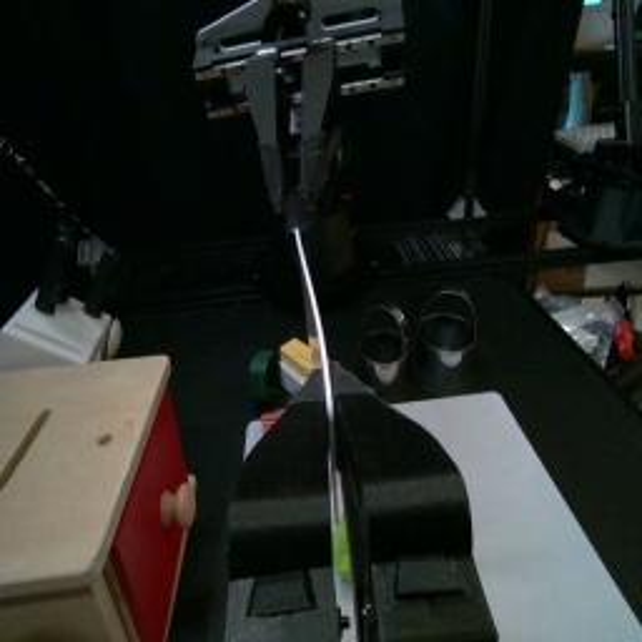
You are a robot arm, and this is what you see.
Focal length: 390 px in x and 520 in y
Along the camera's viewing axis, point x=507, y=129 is 650 mm out.
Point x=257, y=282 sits 595 mm from the camera.
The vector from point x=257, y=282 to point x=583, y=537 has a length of 453 mm.
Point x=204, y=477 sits 343 mm from the camera.
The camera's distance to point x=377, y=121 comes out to 635 mm.
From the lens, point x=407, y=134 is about 645 mm away.
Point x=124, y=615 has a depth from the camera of 206 mm.
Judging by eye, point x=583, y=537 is 280 mm from the camera.
